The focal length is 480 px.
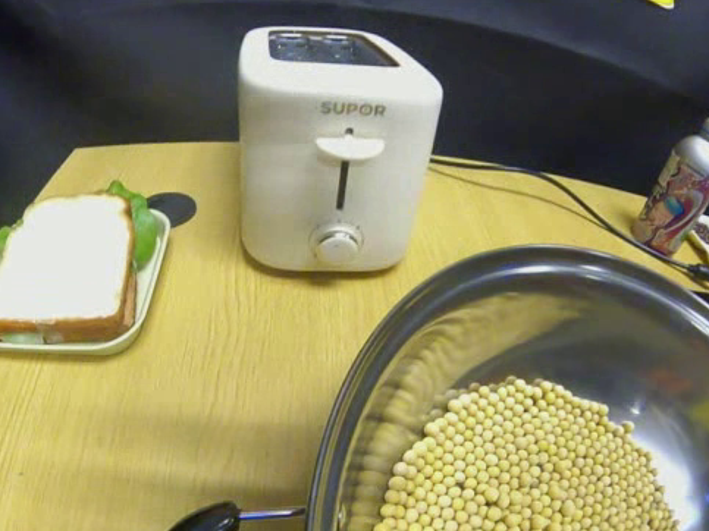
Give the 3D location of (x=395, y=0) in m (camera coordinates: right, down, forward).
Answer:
(0.061, -0.338, 0.448)

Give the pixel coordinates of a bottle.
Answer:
[678,188]

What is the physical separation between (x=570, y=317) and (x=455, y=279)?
0.265ft

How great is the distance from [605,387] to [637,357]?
1.06 inches

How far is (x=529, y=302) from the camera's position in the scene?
0.201 metres

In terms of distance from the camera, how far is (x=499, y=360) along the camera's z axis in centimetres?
21.9

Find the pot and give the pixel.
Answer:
[695, 358]

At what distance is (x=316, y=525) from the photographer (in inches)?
4.09

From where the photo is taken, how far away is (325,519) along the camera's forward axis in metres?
0.105

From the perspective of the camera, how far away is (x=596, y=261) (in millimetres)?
198

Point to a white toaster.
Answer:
(338, 147)

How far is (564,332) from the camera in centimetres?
21.8

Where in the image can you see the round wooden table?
(65, 446)

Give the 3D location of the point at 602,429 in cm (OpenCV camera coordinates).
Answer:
(14.0, 9.1, 21.7)

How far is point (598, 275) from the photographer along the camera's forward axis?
0.648ft

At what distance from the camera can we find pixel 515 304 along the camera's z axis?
0.652ft

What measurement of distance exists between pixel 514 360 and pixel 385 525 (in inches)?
4.35

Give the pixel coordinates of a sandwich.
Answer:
[60, 269]
